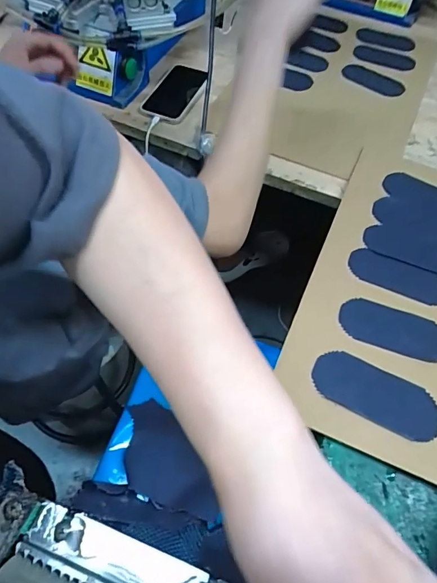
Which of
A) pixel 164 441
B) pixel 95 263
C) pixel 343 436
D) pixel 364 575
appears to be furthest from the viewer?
pixel 164 441

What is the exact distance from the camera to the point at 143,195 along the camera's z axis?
0.751ft

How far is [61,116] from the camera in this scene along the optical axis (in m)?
0.202

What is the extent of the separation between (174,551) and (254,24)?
0.523m

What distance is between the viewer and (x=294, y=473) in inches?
7.74

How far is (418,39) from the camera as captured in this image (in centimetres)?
92.4

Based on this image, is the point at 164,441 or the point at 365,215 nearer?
the point at 164,441

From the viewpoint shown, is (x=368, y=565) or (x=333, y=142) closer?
(x=368, y=565)

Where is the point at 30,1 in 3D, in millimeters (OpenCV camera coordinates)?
(-305, -469, 670)

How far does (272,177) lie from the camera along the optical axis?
2.238 feet

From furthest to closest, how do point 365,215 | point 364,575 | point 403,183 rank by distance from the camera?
point 403,183, point 365,215, point 364,575

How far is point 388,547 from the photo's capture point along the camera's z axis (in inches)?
7.55

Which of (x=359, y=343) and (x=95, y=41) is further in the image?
(x=95, y=41)

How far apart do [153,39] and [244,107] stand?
0.981 ft

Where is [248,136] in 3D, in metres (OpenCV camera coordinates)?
(0.033, -0.172, 0.460)

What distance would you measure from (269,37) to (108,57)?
32.6 centimetres

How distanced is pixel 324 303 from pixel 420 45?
2.442 ft

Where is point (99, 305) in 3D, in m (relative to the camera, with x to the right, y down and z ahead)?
(-0.068, 0.008, 0.235)

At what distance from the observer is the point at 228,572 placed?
0.788 feet

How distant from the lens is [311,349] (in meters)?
0.458

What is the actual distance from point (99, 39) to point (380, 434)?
0.680 meters

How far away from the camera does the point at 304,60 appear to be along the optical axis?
801mm

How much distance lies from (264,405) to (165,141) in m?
0.614
